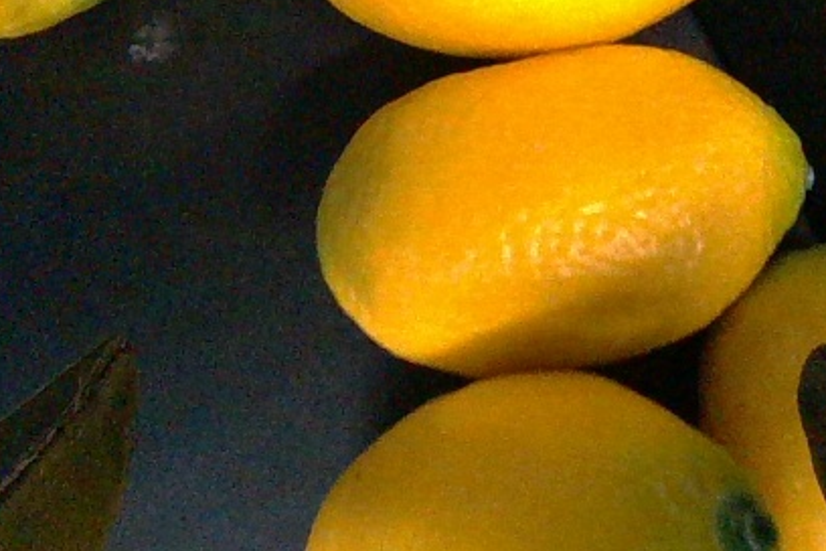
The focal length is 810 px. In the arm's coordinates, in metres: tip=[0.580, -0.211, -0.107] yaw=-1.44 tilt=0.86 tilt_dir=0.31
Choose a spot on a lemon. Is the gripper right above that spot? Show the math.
Lemon: pixel (531, 535)
Where the gripper would land: (480, 381)
Error right in the picture ~ 0.008 m
Error up in the picture ~ -0.019 m
Picture right, in the arm's axes = (cos(yaw), sin(yaw)) = (cos(-1.44), sin(-1.44)) = (0.130, -0.991)
Picture up, in the arm's axes = (-sin(yaw), cos(yaw)) = (0.991, 0.130)
Move = error right * picture right + error up * picture up = 0.008 * (0.130, -0.991) + (-0.019) * (0.991, 0.130) = (-0.018, -0.010) m
New position = tip + move = (0.580, -0.211) + (-0.018, -0.010) = (0.562, -0.221) m
Distance to move = sqrt((-0.018)**2 + (-0.010)**2) = 0.021 m
Lined up (within 0.02 m)? 0.021 >= 0.02, so no
